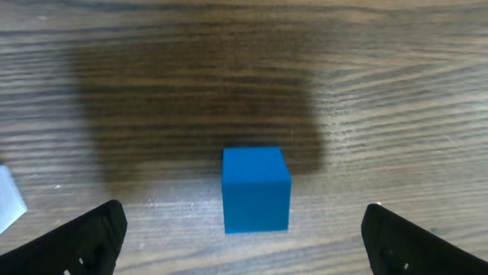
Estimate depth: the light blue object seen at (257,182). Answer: 90 mm.
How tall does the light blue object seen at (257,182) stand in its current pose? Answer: 27 mm.
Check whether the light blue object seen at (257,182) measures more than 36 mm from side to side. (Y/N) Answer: N.
